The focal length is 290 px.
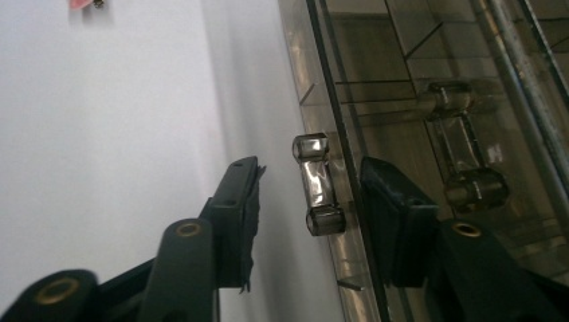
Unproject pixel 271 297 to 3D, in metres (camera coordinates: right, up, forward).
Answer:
(-0.006, -0.064, 0.136)

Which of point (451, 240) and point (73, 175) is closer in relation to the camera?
point (451, 240)

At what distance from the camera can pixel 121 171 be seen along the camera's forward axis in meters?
0.135

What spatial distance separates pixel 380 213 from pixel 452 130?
0.030 meters

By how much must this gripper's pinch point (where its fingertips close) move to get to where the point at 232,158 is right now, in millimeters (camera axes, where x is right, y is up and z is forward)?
(-35, 8, 37)

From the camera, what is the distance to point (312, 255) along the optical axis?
0.146 metres

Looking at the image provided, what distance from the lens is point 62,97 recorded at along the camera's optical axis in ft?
0.452

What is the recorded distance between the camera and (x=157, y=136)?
0.471 ft

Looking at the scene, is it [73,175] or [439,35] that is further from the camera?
[73,175]

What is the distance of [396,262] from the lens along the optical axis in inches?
2.69

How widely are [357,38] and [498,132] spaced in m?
0.124

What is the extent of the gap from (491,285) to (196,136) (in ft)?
0.432

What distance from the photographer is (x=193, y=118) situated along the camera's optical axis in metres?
0.150

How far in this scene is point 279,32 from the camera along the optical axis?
0.581 ft

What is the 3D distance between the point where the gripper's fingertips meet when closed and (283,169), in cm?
4.3

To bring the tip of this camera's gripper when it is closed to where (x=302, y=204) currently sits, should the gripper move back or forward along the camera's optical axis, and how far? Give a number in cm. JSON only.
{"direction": "forward", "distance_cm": 4.0}

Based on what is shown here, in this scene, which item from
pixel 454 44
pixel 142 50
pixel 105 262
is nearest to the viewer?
pixel 454 44

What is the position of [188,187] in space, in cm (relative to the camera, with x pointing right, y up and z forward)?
(-4.6, -1.3, 14.0)

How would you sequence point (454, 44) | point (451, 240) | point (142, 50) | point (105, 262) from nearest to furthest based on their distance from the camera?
point (451, 240), point (454, 44), point (105, 262), point (142, 50)

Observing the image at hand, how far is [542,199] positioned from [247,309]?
0.382ft

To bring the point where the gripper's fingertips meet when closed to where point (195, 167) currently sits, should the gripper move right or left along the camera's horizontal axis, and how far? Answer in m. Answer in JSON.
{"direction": "left", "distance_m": 0.052}

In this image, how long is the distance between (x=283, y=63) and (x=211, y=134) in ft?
0.202

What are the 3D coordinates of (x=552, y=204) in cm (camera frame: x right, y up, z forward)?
(5.8, -0.9, 6.3)

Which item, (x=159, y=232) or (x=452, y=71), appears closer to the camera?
(x=452, y=71)

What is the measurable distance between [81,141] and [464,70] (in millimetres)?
155

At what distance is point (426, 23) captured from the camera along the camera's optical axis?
0.292 ft

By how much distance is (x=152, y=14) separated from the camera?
160mm
